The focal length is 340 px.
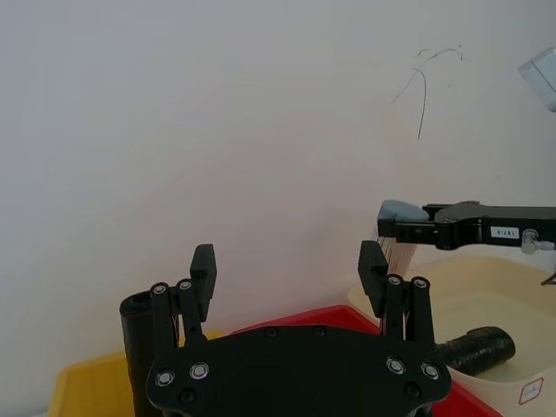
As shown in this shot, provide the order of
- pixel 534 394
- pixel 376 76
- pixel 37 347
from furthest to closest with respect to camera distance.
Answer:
pixel 376 76
pixel 37 347
pixel 534 394

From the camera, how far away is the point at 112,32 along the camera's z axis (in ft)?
1.126

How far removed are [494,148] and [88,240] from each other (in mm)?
655

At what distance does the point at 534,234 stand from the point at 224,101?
1.074 feet

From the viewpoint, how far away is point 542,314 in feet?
1.802

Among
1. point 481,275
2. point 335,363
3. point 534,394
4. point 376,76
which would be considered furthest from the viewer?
point 481,275

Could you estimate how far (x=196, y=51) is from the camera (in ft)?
1.233

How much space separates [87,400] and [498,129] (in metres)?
0.726

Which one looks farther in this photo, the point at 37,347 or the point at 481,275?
the point at 481,275

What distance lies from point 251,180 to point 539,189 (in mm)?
610

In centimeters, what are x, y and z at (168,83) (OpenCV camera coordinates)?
(-12.0, -13.8, 37.3)

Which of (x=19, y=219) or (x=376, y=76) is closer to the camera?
(x=19, y=219)

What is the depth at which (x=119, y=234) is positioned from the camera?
1.260 ft

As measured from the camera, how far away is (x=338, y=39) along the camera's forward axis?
17.16 inches

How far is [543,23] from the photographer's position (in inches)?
22.73

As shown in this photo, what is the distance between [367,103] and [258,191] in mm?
197

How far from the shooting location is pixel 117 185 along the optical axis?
0.370 m

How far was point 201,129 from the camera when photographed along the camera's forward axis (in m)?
0.398

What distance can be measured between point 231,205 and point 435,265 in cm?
41.2

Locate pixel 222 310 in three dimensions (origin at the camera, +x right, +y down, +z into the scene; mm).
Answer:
(-73, 136, 458)

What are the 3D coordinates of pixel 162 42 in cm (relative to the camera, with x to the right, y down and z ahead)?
(-12.3, -17.8, 36.1)

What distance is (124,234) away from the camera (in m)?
0.386

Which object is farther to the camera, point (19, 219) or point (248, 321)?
point (248, 321)
